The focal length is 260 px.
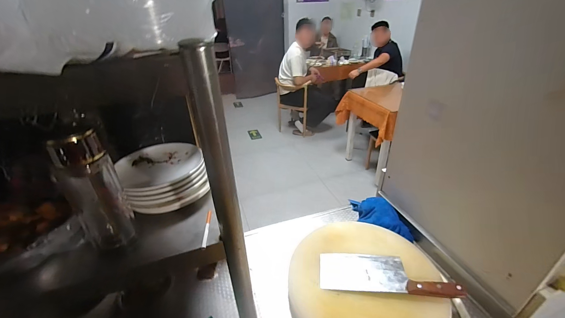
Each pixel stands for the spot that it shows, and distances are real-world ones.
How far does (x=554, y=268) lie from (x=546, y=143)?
0.240m

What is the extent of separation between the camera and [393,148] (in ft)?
2.713

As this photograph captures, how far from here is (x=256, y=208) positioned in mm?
2092

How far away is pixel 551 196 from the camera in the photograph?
0.482 metres

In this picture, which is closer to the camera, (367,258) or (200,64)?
(200,64)

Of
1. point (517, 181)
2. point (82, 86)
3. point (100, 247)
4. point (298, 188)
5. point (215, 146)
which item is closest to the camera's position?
point (215, 146)

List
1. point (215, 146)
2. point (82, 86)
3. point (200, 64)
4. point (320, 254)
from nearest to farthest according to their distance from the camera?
point (200, 64)
point (215, 146)
point (82, 86)
point (320, 254)

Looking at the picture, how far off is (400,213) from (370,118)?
1.443 m

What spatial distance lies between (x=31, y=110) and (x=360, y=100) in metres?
2.180

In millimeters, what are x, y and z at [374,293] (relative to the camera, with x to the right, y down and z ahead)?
(216, 317, 608)

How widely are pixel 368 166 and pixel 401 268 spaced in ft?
6.894

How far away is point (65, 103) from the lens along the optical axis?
453mm

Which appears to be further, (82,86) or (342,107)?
(342,107)

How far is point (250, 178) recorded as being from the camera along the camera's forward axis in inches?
84.96

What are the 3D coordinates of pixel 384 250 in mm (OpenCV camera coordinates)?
(281, 251, 710)

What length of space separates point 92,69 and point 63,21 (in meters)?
0.180

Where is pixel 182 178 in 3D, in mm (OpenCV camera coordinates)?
(-183, 36, 471)

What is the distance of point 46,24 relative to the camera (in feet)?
0.985

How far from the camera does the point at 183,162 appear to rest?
54.5 cm

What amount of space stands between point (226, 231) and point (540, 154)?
0.603 m

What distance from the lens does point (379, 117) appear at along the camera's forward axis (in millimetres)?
2047

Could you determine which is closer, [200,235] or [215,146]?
[215,146]

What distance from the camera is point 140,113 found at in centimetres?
55.4
